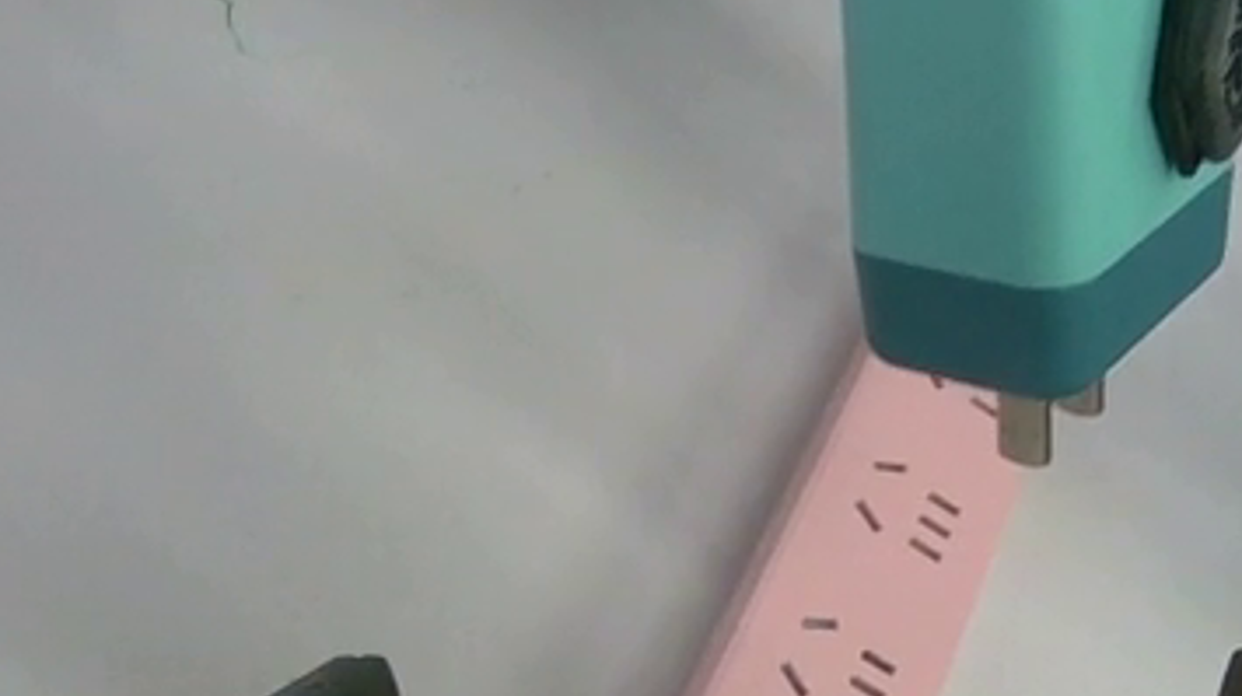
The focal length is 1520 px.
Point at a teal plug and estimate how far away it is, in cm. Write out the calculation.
Position in the image: (1037, 229)
Endpoints: (853, 165), (1160, 146)
Span in the image = √((1160 - 853)² + (165 - 146)²) = 308 px
True span ≈ 2.9 cm
Distance from the camera = focal length × true span / span in the image = 1520 × 2.9 / 308 = 14.3 cm
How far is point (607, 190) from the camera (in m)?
0.359
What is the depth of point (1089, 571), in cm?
37.1
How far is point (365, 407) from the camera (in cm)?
31.1
